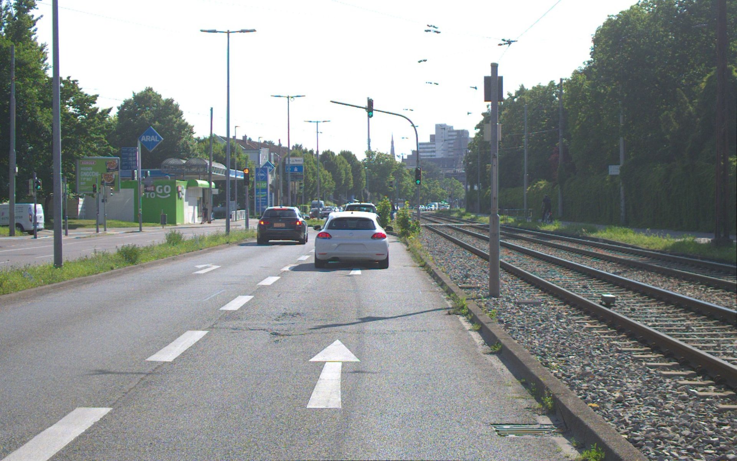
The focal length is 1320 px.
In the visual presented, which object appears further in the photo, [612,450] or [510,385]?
[510,385]

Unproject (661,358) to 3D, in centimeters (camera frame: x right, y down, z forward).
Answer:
(284, 126, 1261)

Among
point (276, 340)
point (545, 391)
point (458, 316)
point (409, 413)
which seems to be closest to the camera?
point (409, 413)

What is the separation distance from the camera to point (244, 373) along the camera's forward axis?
11924 millimetres

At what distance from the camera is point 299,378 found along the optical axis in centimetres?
1165

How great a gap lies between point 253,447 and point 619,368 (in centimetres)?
455

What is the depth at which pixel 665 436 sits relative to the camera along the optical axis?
8277 millimetres

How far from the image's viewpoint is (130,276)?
87.4 feet

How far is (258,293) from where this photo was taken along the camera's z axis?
22176mm

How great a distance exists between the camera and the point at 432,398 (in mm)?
10505

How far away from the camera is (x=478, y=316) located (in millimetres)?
17416

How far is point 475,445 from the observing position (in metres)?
8.50

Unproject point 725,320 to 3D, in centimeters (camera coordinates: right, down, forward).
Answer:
(462, 121, 1690)

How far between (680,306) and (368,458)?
1218 centimetres

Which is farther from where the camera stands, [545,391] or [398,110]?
[398,110]

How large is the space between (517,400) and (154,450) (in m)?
3.34

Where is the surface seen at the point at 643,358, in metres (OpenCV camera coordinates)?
(2.67, 1.27, 12.67)

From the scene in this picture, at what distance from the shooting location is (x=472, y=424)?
30.6 ft

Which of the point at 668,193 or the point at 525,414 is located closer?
the point at 525,414

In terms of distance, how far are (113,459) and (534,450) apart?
2640mm

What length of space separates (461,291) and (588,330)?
6.74 m

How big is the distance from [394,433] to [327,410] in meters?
0.99

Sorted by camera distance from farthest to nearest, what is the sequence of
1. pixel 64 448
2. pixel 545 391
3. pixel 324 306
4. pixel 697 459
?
pixel 324 306
pixel 545 391
pixel 64 448
pixel 697 459
